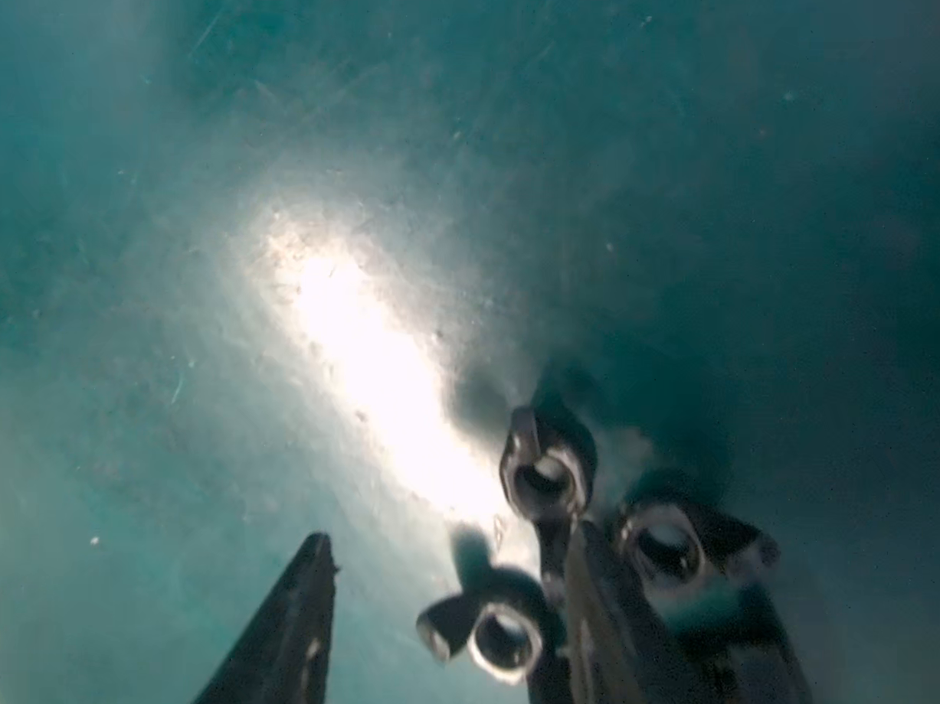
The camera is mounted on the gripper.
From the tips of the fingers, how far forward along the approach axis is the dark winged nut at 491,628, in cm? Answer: Looks like 1.6 cm.
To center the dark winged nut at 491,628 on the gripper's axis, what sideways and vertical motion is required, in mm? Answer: It's 11 mm to the right and 37 mm down.
